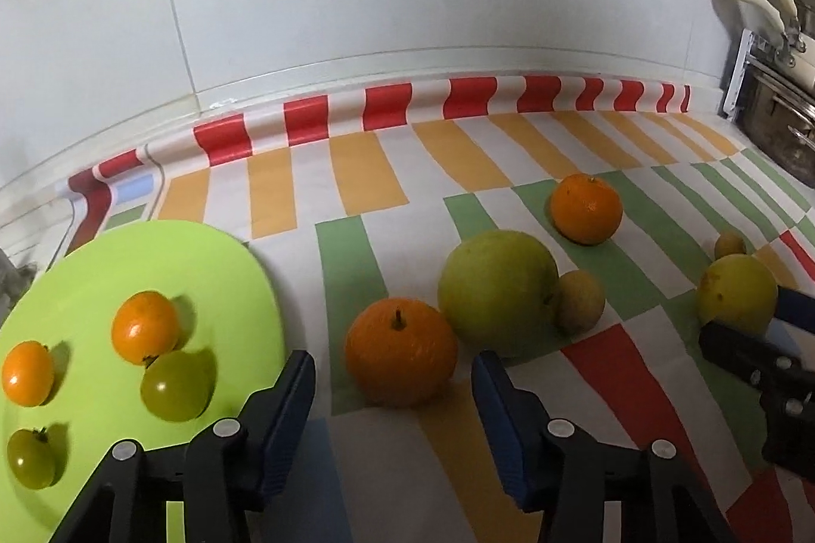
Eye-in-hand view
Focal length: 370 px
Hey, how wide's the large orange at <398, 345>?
Approximately 37 millimetres
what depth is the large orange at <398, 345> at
Approximately 116 millimetres
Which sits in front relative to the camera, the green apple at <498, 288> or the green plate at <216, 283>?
The green apple
